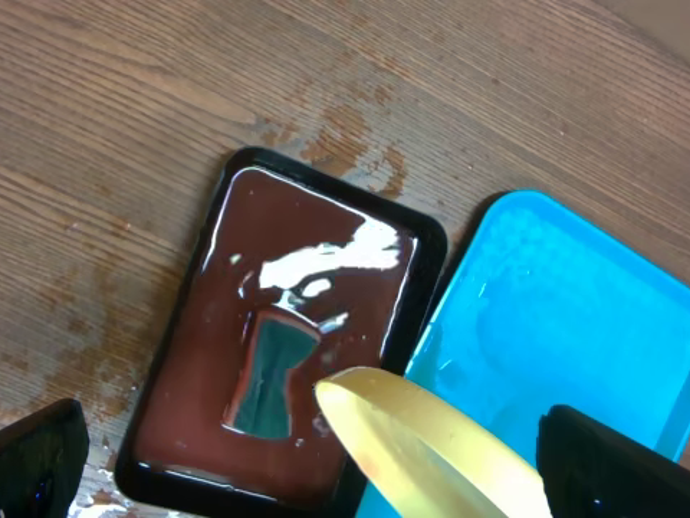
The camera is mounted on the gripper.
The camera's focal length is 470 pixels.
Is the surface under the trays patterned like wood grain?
Yes, it is.

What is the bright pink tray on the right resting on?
The tray on the right is bright blue, not pink, and it rests on a wood-grain surface.

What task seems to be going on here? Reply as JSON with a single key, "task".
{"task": "handling an object in or near a tray of liquid"}

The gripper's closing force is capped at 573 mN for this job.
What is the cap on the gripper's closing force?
The gripper's closing force is capped at 573 mN.

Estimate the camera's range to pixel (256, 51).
Its depth is about 373 mm.

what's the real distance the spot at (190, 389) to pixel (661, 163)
Around 498 mm, point to point.

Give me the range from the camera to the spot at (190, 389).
362 mm from the camera.

